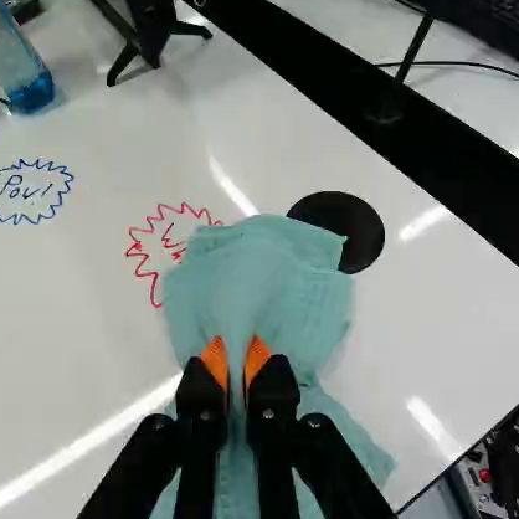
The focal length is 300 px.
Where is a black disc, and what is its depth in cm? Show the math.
Location: (352, 224)
Edges: (312, 193), (376, 259)
Size in pixels = √((376 - 312)² + (259 - 193)²) = 92 px
Real size ≈ 8.7 cm
Distance = focal length × real size / size in pixels = 300 × 8.7 / 92 = 28.4 cm
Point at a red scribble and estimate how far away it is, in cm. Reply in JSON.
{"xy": [149, 273], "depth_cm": 27.3}
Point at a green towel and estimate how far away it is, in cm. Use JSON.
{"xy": [257, 278], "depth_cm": 21.5}
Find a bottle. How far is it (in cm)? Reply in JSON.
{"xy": [11, 61], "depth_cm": 32.6}
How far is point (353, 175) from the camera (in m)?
0.29
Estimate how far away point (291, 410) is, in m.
0.13
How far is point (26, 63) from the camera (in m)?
0.34
